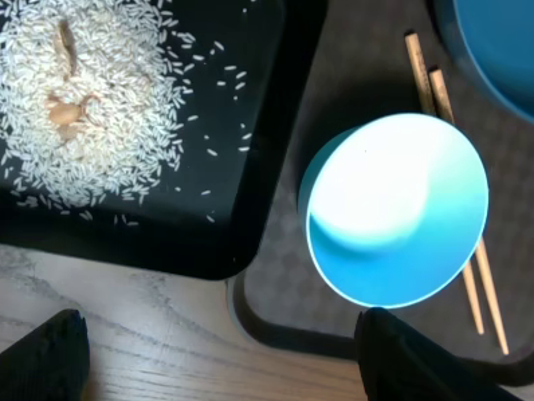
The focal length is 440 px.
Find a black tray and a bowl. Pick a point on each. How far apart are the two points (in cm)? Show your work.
Black tray: at (179, 244), depth ≈ 28.3 cm
Bowl: at (393, 188), depth ≈ 30.2 cm
Gap across the image ≈ 15.2 cm
Depth gap = 30.2 - 28.3 = 1.9 cm
Straight-line distance = sqrt(gap across the image^2 + depth gap^2) = sqrt(15.2^2 + 1.9^2) = 15.3 cm
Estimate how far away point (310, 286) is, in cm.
31.2
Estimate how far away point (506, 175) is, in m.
0.325
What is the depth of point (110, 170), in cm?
26.8
